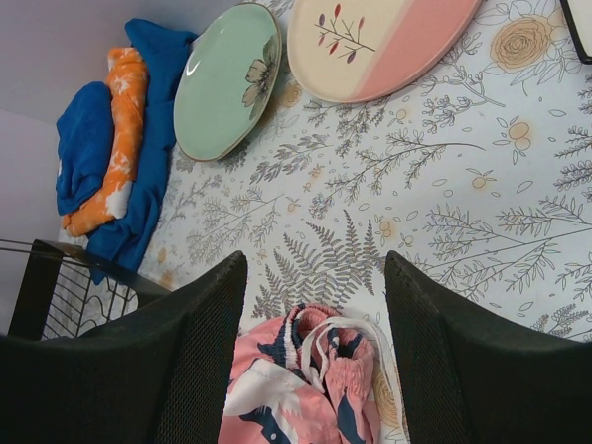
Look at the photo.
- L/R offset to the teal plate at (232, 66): Left 11 cm
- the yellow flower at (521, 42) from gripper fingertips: 23 cm
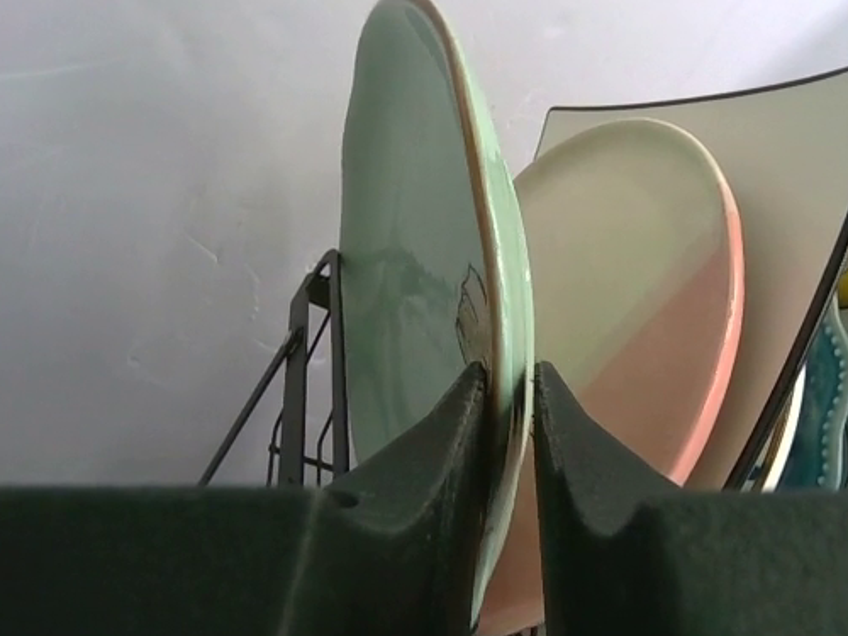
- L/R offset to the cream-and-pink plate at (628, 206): Right 4 cm
